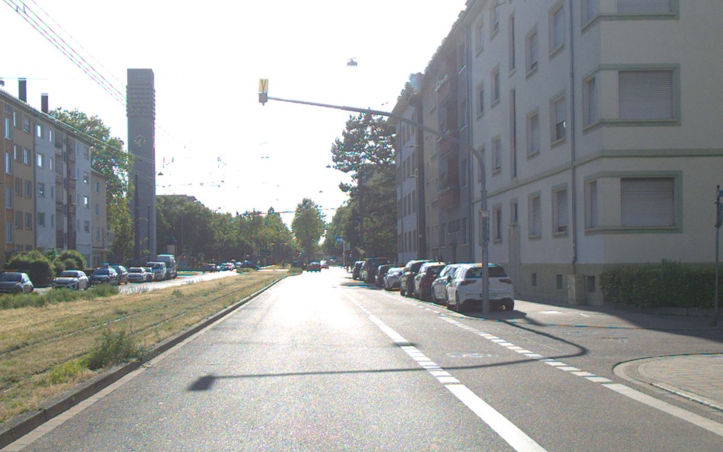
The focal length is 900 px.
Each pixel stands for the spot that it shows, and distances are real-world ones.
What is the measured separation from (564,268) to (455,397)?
74.2 ft

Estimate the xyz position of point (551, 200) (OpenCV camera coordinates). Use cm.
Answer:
(705, -90, 3400)

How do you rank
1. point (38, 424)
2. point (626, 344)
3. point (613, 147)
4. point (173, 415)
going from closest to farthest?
point (38, 424) → point (173, 415) → point (626, 344) → point (613, 147)

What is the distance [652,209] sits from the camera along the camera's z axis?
27555 mm

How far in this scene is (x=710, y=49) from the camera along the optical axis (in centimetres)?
2833

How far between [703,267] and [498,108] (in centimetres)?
2015

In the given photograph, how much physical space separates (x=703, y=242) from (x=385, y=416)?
71.2 feet

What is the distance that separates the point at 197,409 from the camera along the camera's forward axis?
9452 mm

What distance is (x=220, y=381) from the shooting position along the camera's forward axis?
1182 centimetres

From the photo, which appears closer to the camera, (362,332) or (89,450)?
(89,450)

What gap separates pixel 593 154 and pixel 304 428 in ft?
72.7

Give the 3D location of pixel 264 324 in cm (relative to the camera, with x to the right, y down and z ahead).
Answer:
(-245, 235, 2251)

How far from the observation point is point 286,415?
9.19m

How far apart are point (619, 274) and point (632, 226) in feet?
7.42

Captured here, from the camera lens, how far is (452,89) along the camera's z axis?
176ft

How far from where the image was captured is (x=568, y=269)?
1245 inches

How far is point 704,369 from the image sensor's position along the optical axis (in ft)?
41.0

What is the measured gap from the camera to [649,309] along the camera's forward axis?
80.9 feet

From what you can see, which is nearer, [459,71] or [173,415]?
[173,415]

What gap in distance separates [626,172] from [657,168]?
3.22 ft

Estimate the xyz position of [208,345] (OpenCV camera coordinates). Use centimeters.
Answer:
(-287, 215, 1680)

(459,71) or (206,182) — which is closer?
(206,182)

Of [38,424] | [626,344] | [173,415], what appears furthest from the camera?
[626,344]
